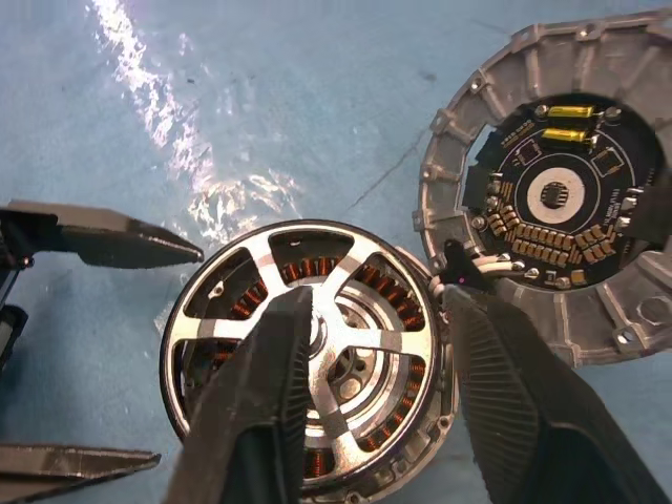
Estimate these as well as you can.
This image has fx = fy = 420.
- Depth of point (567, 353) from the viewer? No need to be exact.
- 5 inches
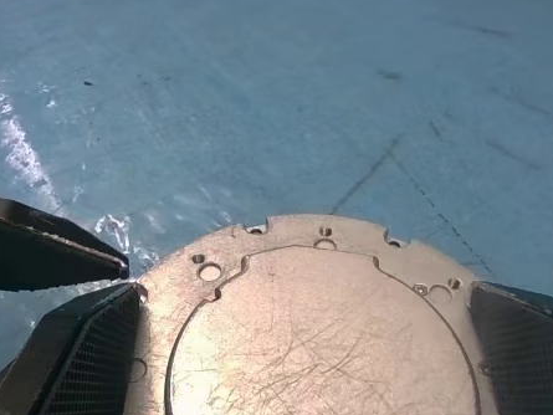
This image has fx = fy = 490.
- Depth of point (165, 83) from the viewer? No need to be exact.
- 10 inches
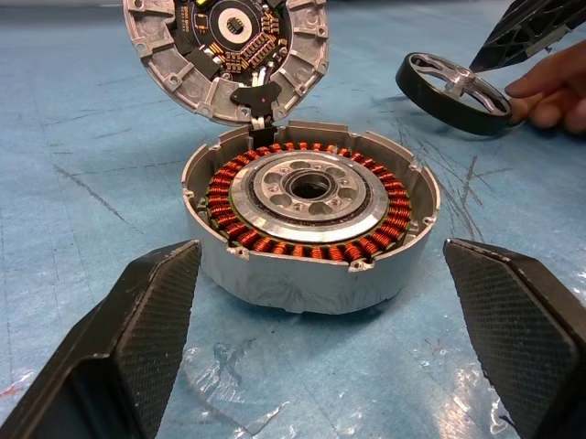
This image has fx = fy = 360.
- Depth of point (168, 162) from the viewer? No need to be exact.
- 8 inches
